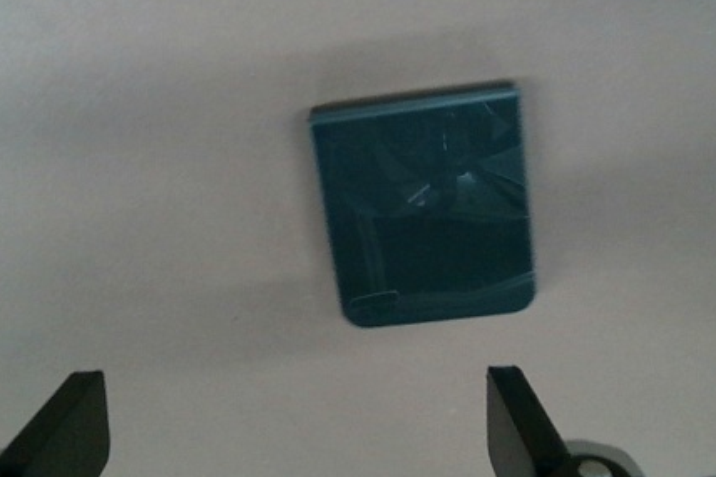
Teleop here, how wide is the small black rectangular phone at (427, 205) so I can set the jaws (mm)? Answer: Around 68 millimeters.
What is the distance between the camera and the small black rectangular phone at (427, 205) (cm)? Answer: Around 22.2 centimeters.
